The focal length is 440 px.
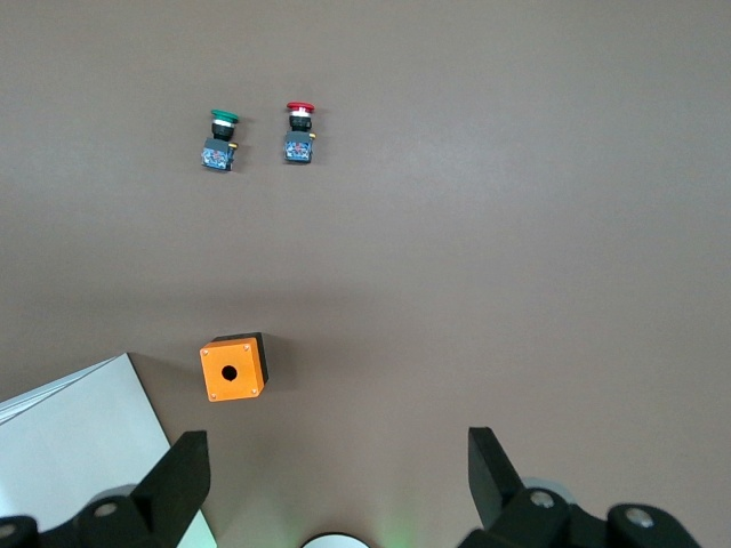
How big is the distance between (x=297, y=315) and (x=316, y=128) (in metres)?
0.274

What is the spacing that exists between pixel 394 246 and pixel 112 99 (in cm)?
45.5

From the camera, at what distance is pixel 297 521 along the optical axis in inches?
28.12

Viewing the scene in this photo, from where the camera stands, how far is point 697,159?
0.625 metres

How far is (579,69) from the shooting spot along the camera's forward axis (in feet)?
2.002

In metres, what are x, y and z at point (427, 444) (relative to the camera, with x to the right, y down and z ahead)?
(0.094, 0.265, 0.692)

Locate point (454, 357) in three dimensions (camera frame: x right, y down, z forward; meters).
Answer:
(0.130, 0.125, 0.671)

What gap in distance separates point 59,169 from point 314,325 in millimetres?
437

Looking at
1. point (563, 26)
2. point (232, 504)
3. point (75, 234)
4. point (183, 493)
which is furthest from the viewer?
point (232, 504)

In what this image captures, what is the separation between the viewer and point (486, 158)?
2.066ft

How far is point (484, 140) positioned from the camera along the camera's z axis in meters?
0.626

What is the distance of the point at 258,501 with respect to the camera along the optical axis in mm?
710

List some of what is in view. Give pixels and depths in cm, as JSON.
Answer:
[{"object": "orange box", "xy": [233, 368], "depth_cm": 61.7}]

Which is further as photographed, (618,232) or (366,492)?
(366,492)

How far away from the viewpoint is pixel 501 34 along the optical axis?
0.606m

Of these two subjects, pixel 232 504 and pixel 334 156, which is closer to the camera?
pixel 334 156

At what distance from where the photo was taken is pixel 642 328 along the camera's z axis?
2.167 feet

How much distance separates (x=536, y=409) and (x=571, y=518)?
25.13 inches
